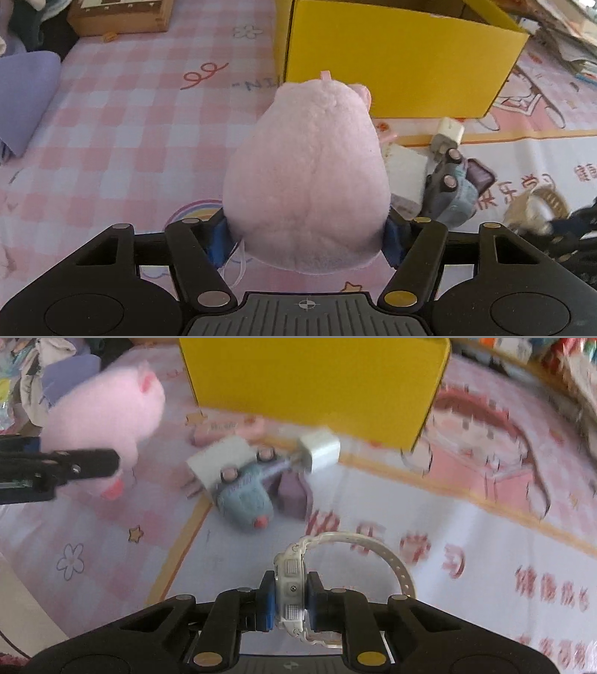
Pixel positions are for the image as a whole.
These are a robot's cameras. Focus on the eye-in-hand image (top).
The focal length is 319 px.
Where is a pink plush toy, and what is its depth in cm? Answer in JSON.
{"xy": [307, 179], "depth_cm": 11.0}
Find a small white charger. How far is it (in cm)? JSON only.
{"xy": [448, 133], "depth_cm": 27.3}
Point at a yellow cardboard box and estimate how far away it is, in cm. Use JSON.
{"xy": [393, 56], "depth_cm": 25.6}
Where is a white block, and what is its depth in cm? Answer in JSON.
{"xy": [407, 173], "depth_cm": 23.2}
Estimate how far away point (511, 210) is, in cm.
21.5
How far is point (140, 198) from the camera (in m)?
0.21
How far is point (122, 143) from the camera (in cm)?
24.8
